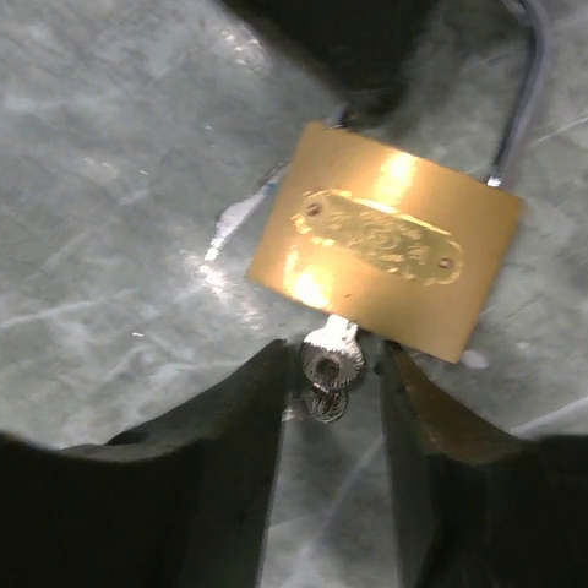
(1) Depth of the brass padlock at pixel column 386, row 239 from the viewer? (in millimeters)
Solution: Maybe 134 millimeters.
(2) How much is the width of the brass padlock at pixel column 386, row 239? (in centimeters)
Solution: Just about 6.7 centimeters.
